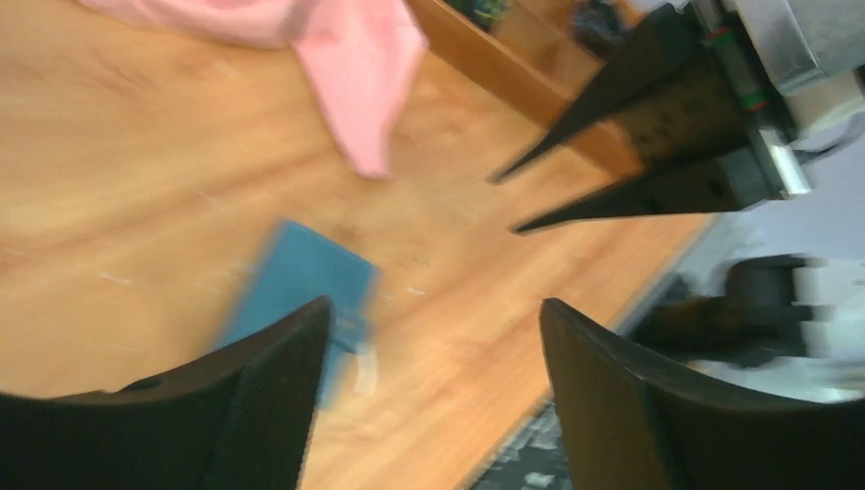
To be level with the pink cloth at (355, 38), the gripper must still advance 300 mm.
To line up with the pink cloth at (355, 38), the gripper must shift left.
